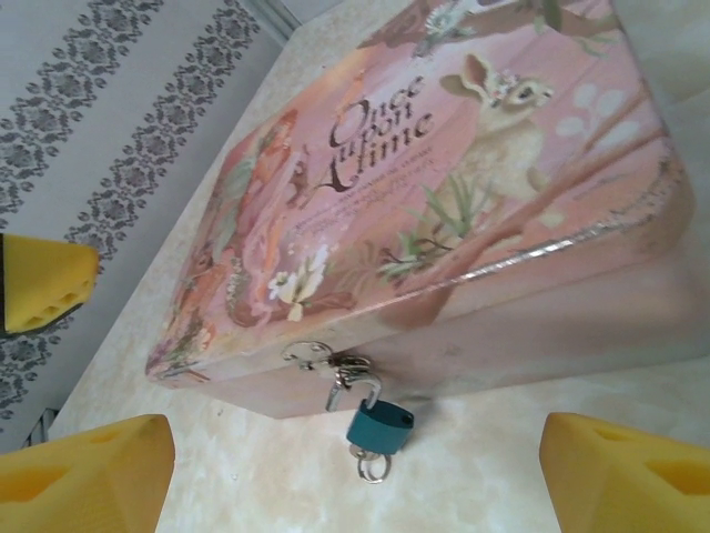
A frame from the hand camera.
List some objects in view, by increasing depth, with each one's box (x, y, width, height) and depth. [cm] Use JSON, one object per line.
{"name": "pink storybook box", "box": [146, 0, 560, 418], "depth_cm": 12.3}
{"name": "teal padlock", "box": [346, 400, 69, 55], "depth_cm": 18.2}
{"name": "silver key ring", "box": [357, 455, 35, 29], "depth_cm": 21.2}

